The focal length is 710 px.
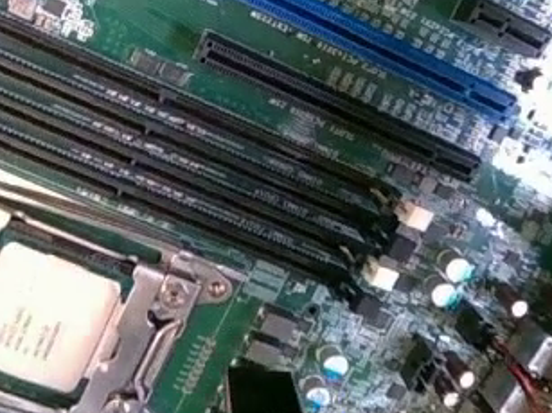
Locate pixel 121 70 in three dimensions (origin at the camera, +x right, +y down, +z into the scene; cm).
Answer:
(-4.3, -3.8, 19.4)

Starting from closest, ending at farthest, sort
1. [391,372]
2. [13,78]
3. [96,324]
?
[13,78]
[96,324]
[391,372]

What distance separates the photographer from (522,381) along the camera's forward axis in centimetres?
23.5

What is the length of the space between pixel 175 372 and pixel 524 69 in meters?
0.144

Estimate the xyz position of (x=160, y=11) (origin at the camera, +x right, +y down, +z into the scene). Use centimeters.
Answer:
(-3.2, -5.5, 19.4)

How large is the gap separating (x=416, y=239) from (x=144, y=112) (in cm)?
8.9

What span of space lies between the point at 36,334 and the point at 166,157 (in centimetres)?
6.8

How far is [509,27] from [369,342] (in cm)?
10.8

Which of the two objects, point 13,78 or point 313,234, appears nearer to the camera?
point 13,78

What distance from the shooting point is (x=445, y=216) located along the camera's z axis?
0.230 metres

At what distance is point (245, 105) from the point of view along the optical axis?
20.7 centimetres

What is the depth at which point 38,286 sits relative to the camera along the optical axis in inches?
8.14

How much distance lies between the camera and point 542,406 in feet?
0.785

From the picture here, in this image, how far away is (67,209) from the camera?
0.672ft

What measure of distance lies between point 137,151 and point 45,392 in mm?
85

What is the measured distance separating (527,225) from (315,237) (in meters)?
0.070

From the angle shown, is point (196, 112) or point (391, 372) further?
point (391, 372)

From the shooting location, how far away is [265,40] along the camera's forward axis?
7.92 inches

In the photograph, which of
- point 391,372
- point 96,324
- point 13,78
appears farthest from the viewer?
point 391,372

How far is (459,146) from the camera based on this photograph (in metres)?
0.222

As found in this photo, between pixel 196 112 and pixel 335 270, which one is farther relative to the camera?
pixel 335 270

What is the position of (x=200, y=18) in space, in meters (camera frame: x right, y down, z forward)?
(-0.021, -0.053, 0.196)

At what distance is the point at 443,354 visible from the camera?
244mm
